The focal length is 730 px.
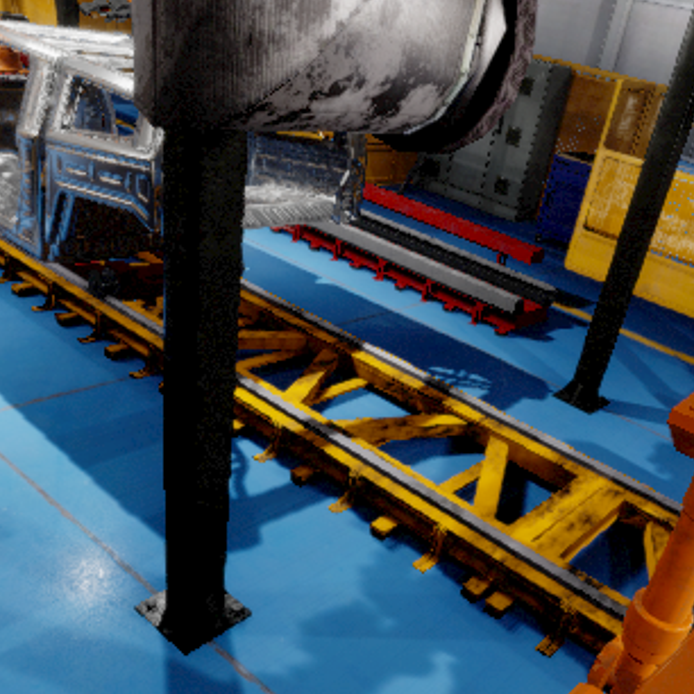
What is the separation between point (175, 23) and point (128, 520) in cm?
294

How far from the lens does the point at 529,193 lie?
38.3 ft

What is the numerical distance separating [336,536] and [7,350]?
9.50 ft

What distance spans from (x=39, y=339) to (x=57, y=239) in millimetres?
724

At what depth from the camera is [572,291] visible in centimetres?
881

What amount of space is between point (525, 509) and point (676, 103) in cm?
293

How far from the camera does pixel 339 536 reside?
3.92 meters

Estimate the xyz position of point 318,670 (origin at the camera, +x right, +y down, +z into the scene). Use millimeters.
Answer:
(-127, 1431, 3038)

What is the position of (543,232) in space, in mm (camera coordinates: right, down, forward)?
(2835, -1564, 10549)

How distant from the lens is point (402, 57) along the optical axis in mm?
1626

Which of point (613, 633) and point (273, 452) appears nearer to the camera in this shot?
point (613, 633)

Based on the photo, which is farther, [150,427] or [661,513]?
[150,427]

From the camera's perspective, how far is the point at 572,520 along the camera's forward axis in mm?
3958

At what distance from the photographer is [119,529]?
377 centimetres

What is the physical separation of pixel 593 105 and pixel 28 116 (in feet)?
27.6

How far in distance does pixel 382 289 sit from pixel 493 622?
4805mm

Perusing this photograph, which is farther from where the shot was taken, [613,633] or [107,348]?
[107,348]

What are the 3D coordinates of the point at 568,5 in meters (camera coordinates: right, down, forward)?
(7.50, -11.07, 25.80)

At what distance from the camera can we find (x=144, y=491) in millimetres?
4098

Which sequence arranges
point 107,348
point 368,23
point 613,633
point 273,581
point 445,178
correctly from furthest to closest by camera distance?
point 445,178
point 107,348
point 273,581
point 613,633
point 368,23

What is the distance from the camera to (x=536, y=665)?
318cm

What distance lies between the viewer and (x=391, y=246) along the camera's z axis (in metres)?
7.90

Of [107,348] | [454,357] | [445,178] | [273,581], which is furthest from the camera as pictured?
[445,178]
